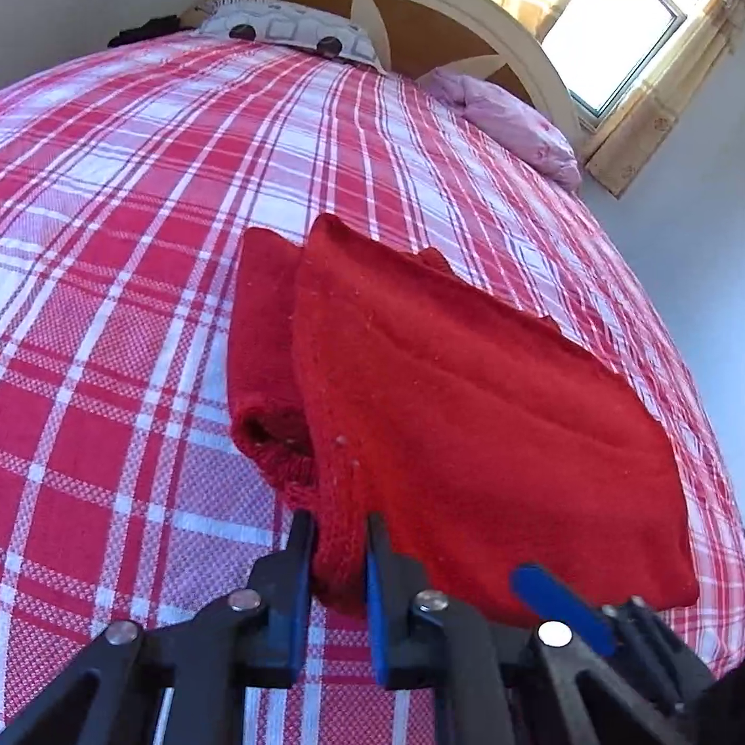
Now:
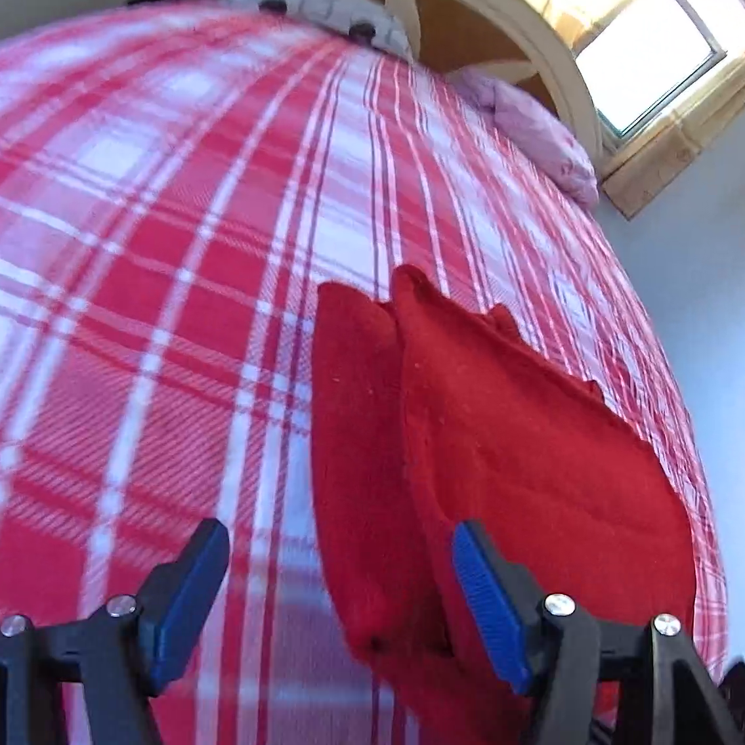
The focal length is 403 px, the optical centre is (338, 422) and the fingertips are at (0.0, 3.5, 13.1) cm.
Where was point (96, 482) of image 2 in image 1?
[67, 360]
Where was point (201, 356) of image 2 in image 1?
[152, 286]
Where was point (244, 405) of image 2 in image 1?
[181, 314]
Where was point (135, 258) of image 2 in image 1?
[110, 231]
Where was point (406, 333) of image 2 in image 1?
[310, 257]
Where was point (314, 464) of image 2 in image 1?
[227, 346]
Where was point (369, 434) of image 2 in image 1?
[274, 325]
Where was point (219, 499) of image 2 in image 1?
[153, 371]
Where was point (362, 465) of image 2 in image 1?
[266, 341]
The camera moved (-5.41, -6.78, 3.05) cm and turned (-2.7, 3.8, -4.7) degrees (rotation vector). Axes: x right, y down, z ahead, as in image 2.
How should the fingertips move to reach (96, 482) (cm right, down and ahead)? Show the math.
Same point in image 1: (67, 360)
Lens distortion: too large to triangulate
Depth ≈ 11.8 cm
Right of the camera ≈ -8.2 cm
Down from the camera ≈ 2.0 cm
From the fingertips = (right, down, depth) - fingertips = (-8.2, 2.0, 11.8) - (0.0, 3.5, 13.1) = (-8.2, -1.5, -1.3) cm
Would closing now pinch that exact spot? no
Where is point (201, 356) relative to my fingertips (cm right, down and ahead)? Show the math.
Same point in image 1: (152, 286)
Lens distortion: too large to triangulate
Depth ≈ 15.9 cm
Right of the camera ≈ -5.7 cm
Down from the camera ≈ -2.7 cm
From the fingertips = (right, down, depth) - fingertips = (-5.7, -2.7, 15.9) - (0.0, 3.5, 13.1) = (-5.7, -6.2, 2.8) cm
Would closing now pinch that exact spot? no
